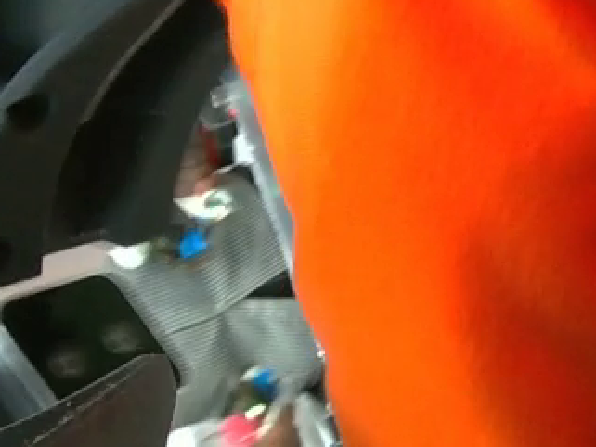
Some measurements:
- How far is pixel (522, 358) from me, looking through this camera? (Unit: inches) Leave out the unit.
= 3.3
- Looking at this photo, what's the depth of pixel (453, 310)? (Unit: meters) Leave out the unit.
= 0.084
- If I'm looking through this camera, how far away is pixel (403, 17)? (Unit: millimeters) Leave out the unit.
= 83
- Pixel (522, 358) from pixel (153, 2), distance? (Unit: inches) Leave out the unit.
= 3.3
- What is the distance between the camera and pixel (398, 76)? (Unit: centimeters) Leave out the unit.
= 8.3
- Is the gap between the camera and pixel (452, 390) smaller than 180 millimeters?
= yes
